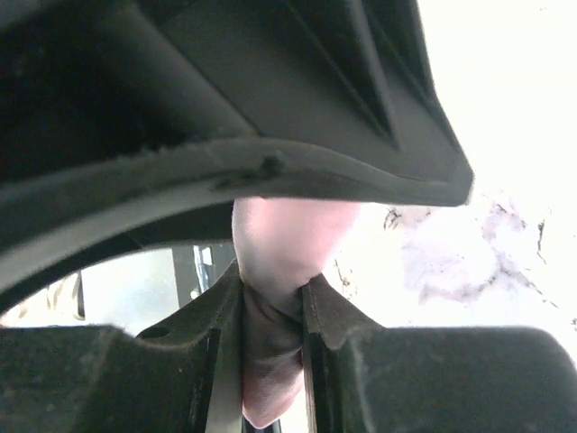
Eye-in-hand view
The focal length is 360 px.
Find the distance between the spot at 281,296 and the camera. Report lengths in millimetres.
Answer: Somewhere near 112 millimetres.
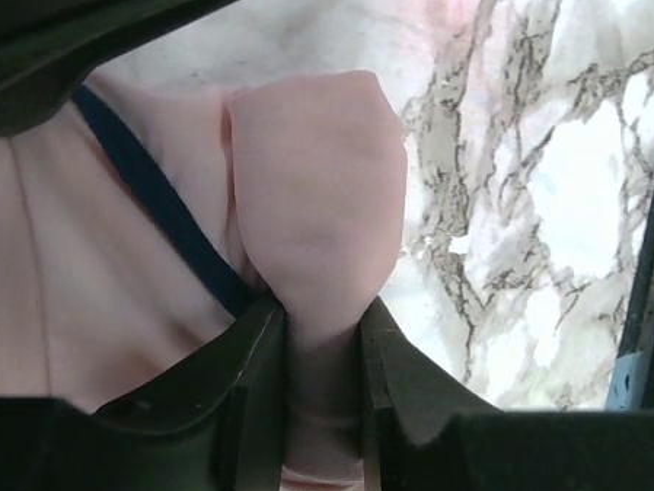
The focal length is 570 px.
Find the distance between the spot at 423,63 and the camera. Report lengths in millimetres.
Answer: Somewhere near 161 millimetres.
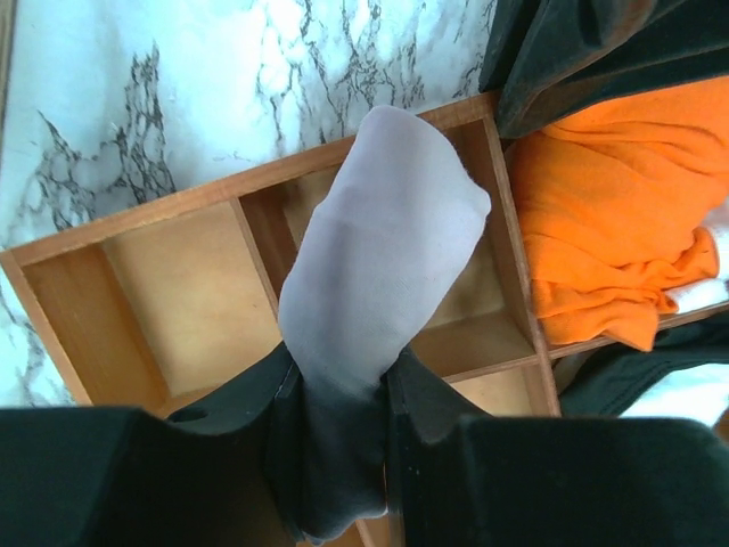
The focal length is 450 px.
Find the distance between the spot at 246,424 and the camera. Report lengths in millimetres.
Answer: Somewhere near 61 millimetres.
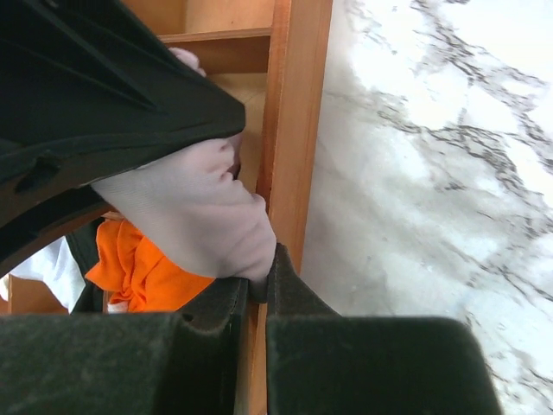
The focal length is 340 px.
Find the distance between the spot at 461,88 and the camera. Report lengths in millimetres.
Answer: Somewhere near 146 millimetres.
